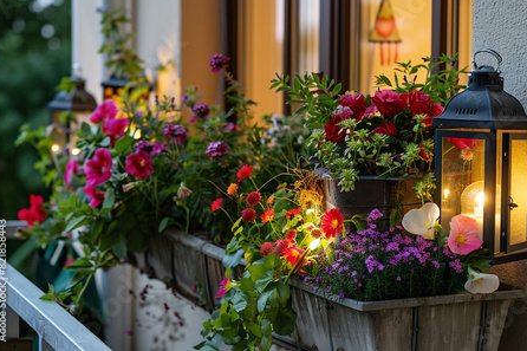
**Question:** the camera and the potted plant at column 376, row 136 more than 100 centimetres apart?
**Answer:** yep

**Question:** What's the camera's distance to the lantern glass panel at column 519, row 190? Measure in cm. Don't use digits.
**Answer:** one hundred eighty-one centimetres

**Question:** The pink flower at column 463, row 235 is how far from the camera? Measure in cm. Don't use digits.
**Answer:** one hundred eighty centimetres

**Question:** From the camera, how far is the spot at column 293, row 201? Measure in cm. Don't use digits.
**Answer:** two hundred two centimetres

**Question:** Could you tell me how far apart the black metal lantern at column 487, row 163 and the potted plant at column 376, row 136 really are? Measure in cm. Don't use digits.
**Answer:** twenty-one centimetres

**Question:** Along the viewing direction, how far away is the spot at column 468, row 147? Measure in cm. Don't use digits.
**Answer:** one hundred eighty-one centimetres

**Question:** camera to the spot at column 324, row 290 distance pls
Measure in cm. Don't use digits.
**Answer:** one hundred eighty-three centimetres

